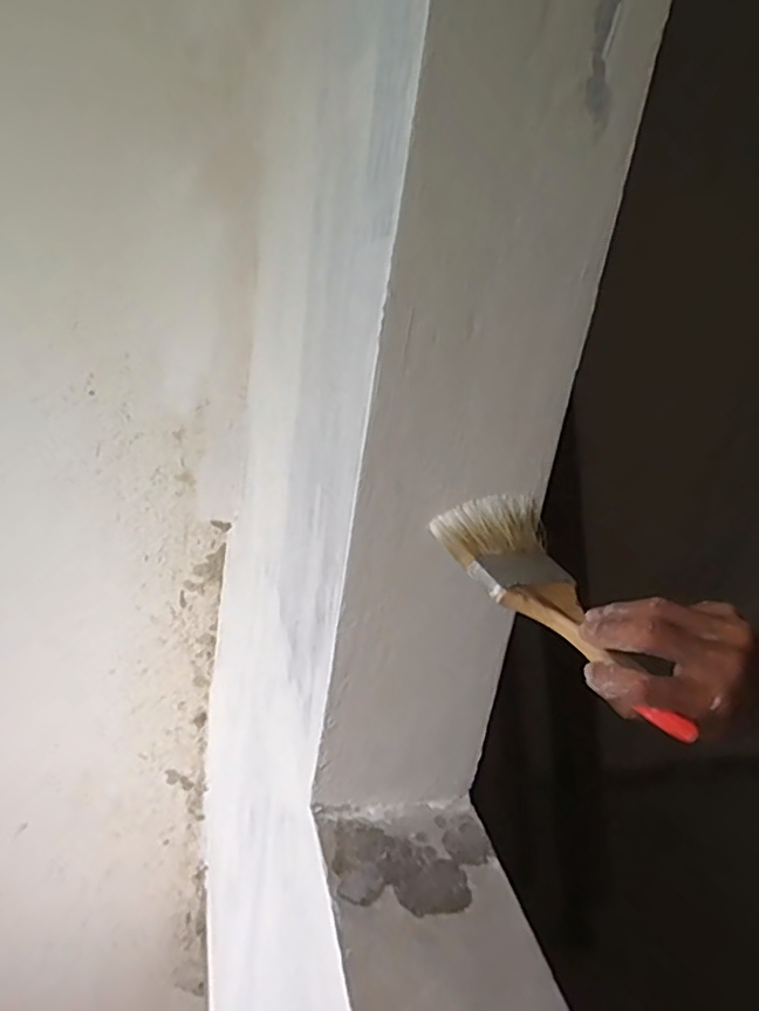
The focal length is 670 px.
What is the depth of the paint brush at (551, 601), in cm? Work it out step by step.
Opposite edges: (464, 502), (691, 744)
Actual size parallel to the image plane ≈ 21.3 cm
Size in the image = √((691 - 464)² + (744 - 502)²) = 332 px
Distance = focal length × actual size / size in the image = 670 × 21.3 / 332 = 43.0 cm
